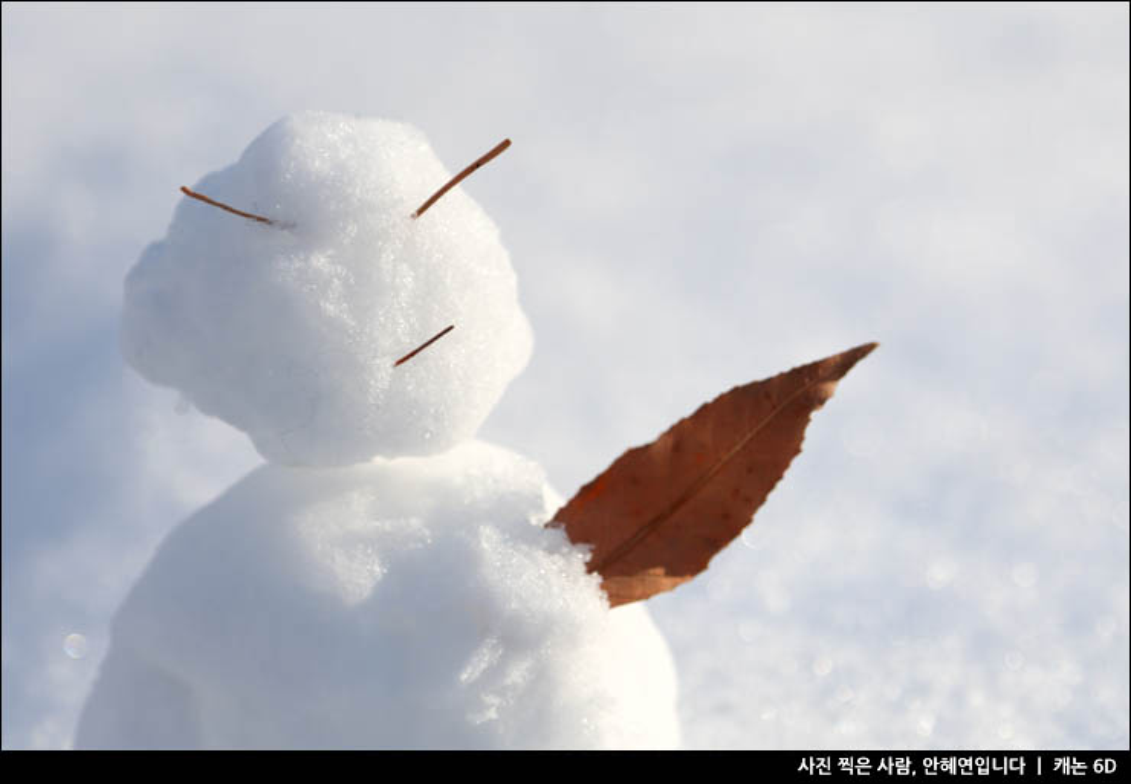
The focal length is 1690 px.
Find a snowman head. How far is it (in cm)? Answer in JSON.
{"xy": [332, 298], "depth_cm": 31.7}
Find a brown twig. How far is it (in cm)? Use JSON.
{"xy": [460, 178], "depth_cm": 31.8}
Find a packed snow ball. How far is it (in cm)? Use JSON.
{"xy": [382, 621], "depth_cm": 31.8}
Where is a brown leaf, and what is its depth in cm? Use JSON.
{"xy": [696, 480], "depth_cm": 33.0}
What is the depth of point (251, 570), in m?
0.33
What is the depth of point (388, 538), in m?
0.33
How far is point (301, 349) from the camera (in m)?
0.32
